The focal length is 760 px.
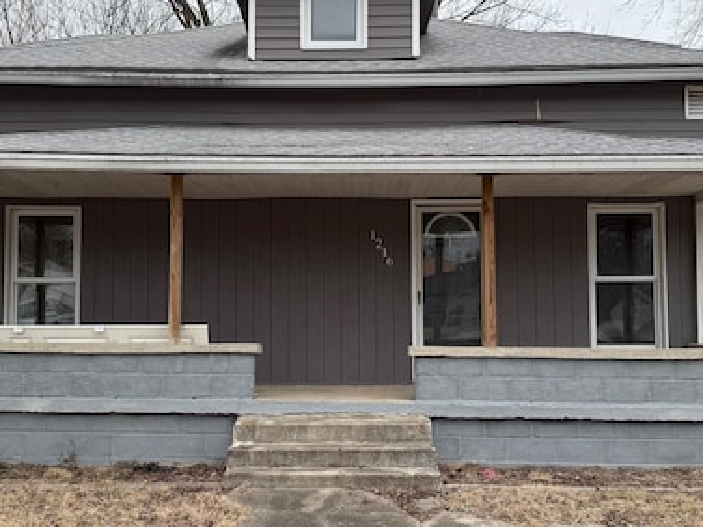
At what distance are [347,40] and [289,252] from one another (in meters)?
3.05

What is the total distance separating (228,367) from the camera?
22.0 feet

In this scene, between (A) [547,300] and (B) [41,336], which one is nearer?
(B) [41,336]

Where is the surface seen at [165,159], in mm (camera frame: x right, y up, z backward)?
(-1666, 931, -6688)

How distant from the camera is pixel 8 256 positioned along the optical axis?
851 cm

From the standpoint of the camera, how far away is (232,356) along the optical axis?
670 cm

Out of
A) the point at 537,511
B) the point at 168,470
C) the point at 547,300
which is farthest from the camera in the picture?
the point at 547,300

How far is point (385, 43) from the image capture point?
379 inches

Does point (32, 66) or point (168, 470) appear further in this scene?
point (32, 66)

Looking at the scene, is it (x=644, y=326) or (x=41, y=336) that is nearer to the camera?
(x=41, y=336)

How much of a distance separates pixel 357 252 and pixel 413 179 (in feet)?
4.71

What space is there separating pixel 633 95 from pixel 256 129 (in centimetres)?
444

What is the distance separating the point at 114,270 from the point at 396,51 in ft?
14.5

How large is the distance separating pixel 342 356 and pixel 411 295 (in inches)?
41.4

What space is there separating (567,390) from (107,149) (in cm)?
470

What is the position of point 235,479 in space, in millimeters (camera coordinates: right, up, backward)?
(-924, -1722, -5965)

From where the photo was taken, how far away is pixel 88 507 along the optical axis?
5334 millimetres

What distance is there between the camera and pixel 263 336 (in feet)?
28.1

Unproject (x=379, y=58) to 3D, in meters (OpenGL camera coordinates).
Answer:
(0.35, 2.59, -9.59)

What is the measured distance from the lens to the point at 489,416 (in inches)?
263

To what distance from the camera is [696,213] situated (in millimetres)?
8660

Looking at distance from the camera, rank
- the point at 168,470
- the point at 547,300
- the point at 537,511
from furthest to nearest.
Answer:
the point at 547,300 > the point at 168,470 > the point at 537,511

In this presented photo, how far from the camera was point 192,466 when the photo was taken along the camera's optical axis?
6593 millimetres
